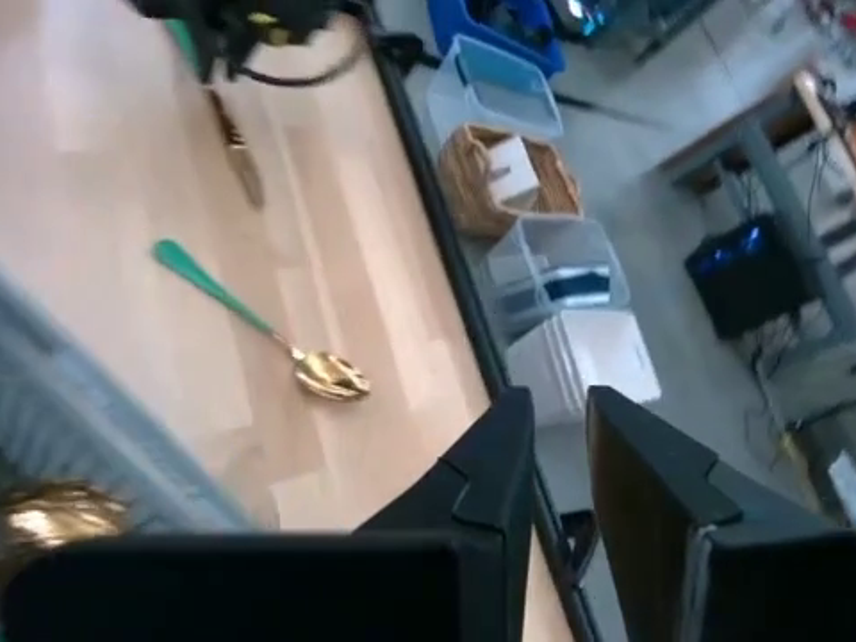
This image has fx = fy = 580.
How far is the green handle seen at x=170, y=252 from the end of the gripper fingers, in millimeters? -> Something like 450 mm.
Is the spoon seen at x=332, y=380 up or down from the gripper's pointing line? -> In the gripper's own frame, pointing straight at the spoon seen at x=332, y=380 requires the gripper to move down.
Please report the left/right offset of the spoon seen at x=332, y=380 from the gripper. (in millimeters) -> Best guess: 159 mm left.
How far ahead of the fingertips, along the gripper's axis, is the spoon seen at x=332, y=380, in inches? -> About 14 in.
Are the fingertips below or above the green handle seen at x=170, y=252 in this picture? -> The fingertips appear below the green handle seen at x=170, y=252 in the picture.
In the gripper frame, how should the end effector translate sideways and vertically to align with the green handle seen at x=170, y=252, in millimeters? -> It's 276 mm left and 56 mm down in the gripper's frame.
